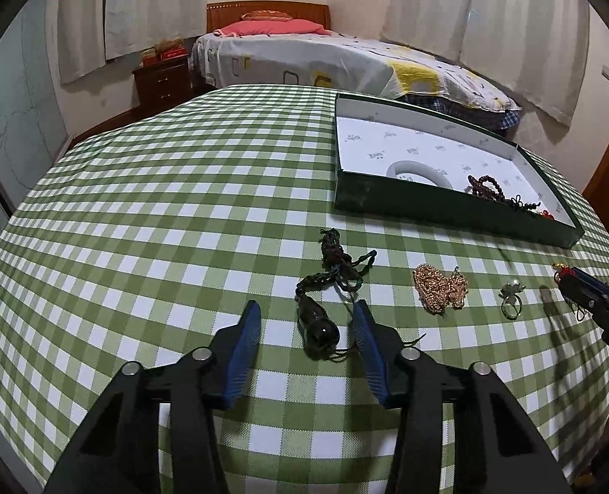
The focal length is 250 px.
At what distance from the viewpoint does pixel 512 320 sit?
127mm

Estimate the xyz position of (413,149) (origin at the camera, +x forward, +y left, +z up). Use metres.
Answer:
(0.264, -0.132, 0.119)

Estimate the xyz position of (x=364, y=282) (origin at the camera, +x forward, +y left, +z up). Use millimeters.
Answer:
(146, -36, -21)

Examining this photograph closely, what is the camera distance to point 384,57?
479 mm

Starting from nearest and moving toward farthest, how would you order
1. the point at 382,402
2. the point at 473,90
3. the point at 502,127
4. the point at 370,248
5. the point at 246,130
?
the point at 382,402 < the point at 370,248 < the point at 246,130 < the point at 473,90 < the point at 502,127

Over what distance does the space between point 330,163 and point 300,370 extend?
0.609ft

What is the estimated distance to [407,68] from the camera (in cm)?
46.2

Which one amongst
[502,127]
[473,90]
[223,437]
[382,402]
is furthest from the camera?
[502,127]

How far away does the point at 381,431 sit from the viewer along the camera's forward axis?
91 mm

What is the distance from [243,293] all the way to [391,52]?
1069mm

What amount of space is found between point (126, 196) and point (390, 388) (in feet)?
0.826

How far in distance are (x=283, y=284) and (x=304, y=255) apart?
0.081 ft

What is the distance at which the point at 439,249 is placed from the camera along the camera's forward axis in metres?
0.166

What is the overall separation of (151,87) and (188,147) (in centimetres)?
188.8

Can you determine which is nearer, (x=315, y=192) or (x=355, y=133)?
(x=315, y=192)

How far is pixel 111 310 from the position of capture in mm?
120

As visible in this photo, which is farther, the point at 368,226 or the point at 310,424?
the point at 368,226

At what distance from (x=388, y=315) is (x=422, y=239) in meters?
0.071

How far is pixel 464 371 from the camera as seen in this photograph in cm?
6.6

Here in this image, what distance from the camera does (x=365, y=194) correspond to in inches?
6.69

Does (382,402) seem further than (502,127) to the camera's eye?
No

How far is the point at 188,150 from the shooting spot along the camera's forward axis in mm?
239

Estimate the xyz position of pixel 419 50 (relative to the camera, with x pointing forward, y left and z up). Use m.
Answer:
(1.320, -0.894, 1.545)
